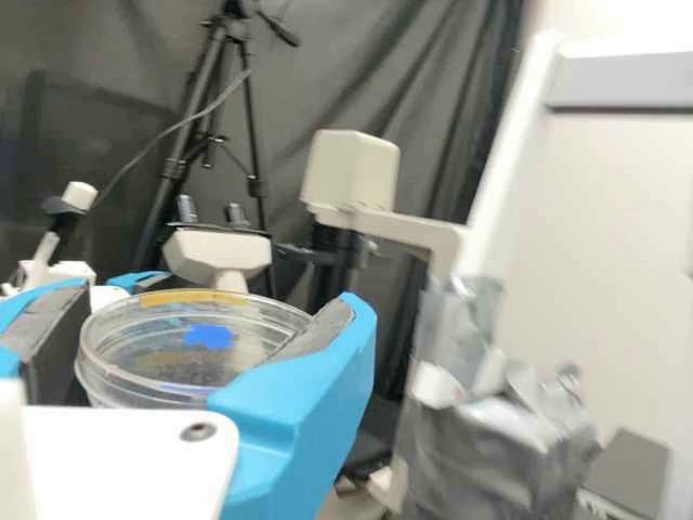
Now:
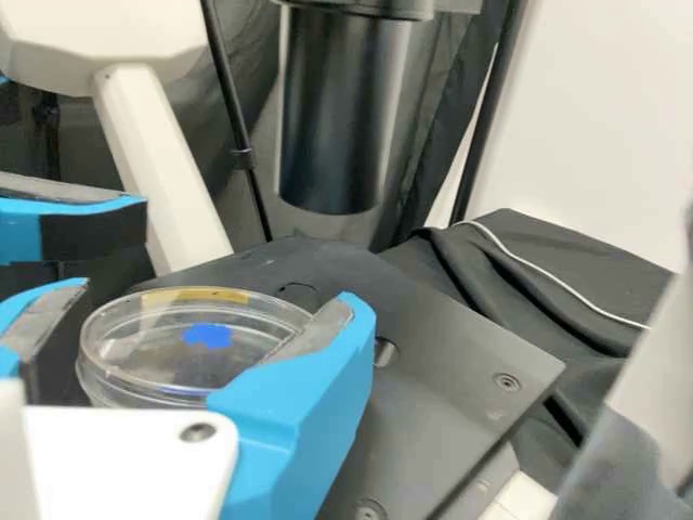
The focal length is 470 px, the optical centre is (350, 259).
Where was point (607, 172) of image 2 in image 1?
[544, 365]
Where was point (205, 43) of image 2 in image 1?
[269, 262]
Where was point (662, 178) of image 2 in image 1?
[582, 372]
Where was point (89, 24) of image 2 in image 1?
[218, 252]
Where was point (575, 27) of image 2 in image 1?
[510, 261]
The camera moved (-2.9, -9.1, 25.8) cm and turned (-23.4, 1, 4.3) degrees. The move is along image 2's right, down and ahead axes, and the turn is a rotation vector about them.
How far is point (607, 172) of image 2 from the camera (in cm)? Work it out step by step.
Same point in image 1: (544, 365)
Lens distortion: small
With the camera's turn undone = (544, 365) rotated by (23.4, -1, -4.3) degrees = (534, 156)
Shift in x = 534 − 607 = -73 px
Pixels from centre = 534 − 350 = 184 px
Depth = (focal length × move right − pixels from centre × move ahead) ÷ shift = (470 × (-2.9) − 184 × 25.8) ÷ (-73) = (-1363 − 4747.2) ÷ (-73) = -6110.2 ÷ (-73) = 83.7 cm
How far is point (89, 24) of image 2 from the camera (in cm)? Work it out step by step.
Same point in image 1: (218, 252)
Lens distortion: small
With the camera's turn undone = (218, 252) rotated by (23.4, -1, -4.3) degrees = (188, 59)
Shift in x = 188 − 89 = 99 px
Pixels from centre = 188 − 350 = -162 px
Depth = (focal length × move right − pixels from centre × move ahead) ÷ shift = (470 × (-2.9) − (-162) × 25.8) ÷ 99 = (-1363 − (-4179.6)) ÷ 99 = 2816.6 ÷ 99 = 28.5 cm
